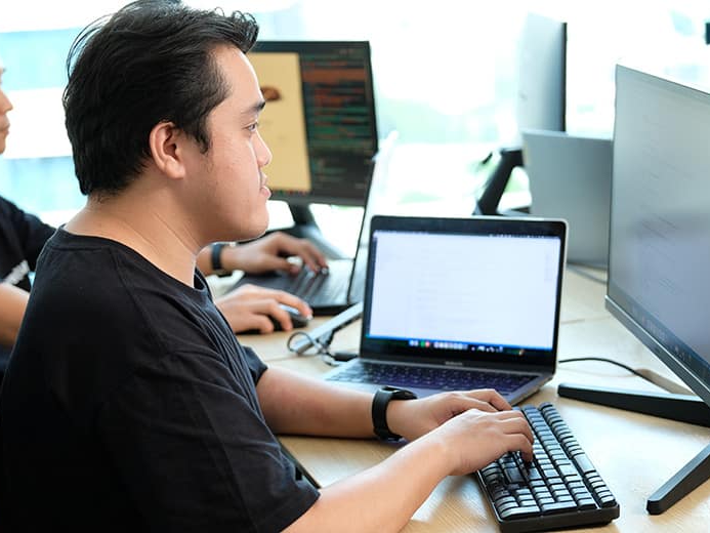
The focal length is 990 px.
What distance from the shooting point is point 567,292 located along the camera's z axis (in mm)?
2059

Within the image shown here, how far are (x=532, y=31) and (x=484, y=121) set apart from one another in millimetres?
1247

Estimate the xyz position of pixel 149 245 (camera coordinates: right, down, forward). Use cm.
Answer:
(-25, -3, 121)

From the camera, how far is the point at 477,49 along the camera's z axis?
339cm

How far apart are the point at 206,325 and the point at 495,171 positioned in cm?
121

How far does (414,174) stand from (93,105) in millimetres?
2387

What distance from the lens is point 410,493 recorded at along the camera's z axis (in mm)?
1172

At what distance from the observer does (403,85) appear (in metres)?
3.36

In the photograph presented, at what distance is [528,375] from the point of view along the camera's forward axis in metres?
1.57

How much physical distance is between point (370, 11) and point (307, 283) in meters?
1.41

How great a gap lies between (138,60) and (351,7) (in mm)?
2185

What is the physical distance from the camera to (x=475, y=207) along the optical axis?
2.26 metres

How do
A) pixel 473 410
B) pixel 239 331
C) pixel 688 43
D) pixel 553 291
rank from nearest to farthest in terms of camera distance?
pixel 473 410, pixel 553 291, pixel 239 331, pixel 688 43

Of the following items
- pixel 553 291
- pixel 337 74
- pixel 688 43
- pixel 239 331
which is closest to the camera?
pixel 553 291

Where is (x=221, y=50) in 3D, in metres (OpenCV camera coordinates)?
(-0.16, -0.26, 1.22)

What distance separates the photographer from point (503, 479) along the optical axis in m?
1.23

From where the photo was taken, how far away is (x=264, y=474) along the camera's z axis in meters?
1.06

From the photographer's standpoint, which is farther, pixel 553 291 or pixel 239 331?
pixel 239 331

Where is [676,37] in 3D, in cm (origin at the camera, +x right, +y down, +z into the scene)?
(97, -69, 301)

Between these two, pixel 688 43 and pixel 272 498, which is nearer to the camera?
pixel 272 498

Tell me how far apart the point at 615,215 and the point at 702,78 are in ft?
4.73

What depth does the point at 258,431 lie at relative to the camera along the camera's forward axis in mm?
1095
